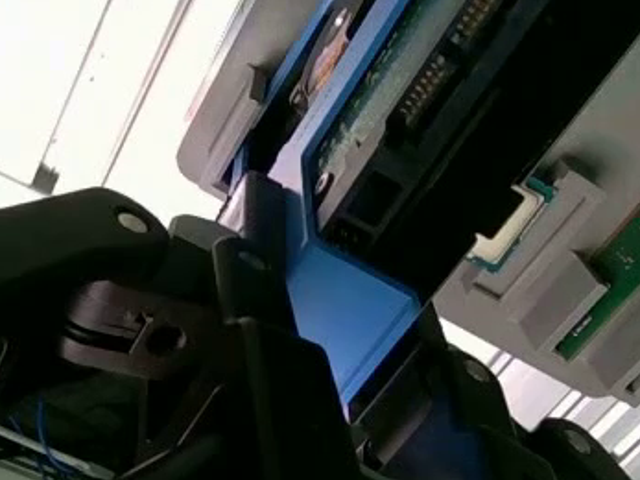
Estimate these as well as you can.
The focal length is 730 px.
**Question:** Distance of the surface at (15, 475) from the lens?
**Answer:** 121.6 cm

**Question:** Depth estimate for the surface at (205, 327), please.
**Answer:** 10.8 cm

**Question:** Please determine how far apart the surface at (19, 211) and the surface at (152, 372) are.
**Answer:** 3.0 cm

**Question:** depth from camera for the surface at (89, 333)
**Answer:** 10.2 cm

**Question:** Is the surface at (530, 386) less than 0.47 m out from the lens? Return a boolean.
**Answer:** True

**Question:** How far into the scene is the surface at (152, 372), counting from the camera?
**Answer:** 10.6 cm

